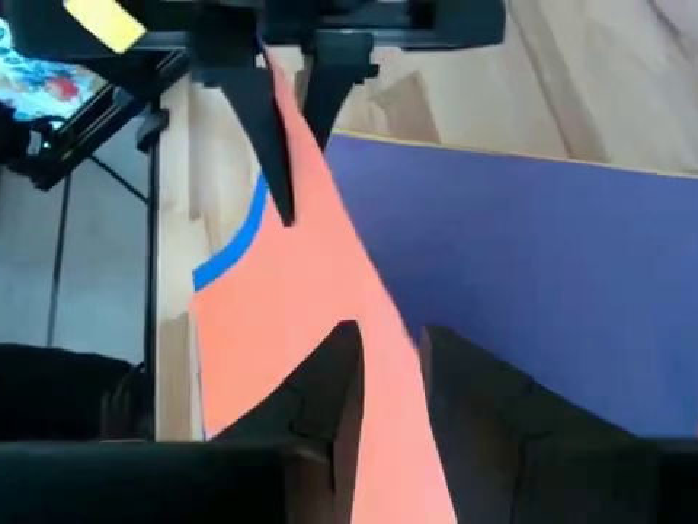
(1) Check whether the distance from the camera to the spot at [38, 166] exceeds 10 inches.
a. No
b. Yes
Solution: b
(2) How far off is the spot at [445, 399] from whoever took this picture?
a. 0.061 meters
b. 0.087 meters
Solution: b
